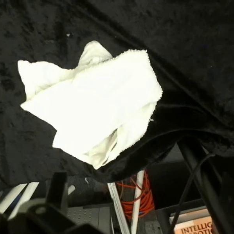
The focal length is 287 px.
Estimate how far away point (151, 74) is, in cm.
37.9
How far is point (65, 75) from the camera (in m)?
0.40
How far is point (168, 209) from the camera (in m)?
0.98
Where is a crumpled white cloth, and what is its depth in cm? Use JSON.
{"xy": [98, 105], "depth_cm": 38.4}
